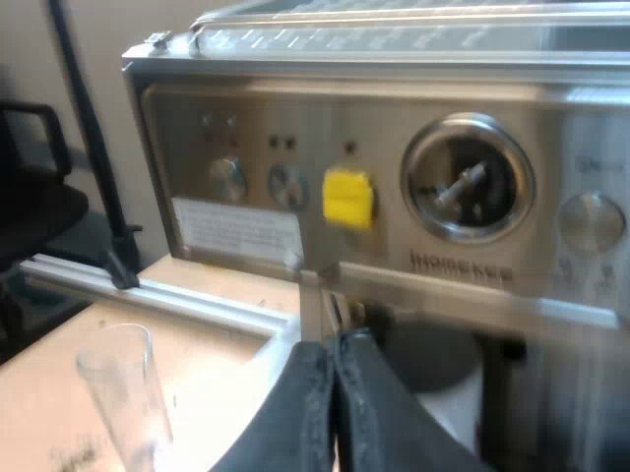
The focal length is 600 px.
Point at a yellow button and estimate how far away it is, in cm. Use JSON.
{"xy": [346, 192], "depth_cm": 23.5}
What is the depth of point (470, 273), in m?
0.230
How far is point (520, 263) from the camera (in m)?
0.219
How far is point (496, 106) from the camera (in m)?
0.199
